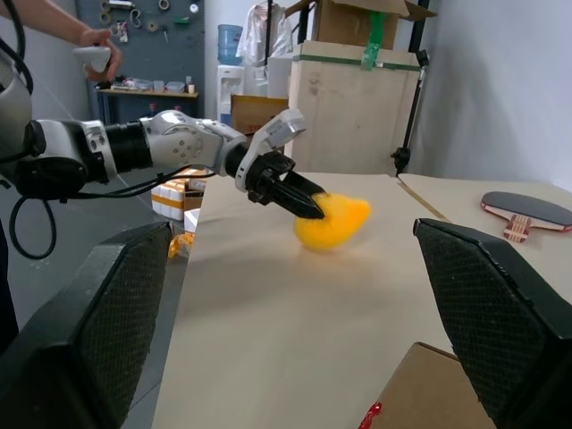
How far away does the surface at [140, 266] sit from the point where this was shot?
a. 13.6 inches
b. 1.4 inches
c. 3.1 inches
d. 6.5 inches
c. 3.1 inches
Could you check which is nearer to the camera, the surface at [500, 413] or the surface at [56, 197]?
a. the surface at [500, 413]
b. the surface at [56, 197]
a. the surface at [500, 413]
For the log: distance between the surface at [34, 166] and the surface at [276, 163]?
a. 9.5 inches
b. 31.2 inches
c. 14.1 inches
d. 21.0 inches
a. 9.5 inches
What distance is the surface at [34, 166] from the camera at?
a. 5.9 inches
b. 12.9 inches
b. 12.9 inches
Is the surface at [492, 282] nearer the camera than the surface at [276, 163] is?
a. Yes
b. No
a. Yes
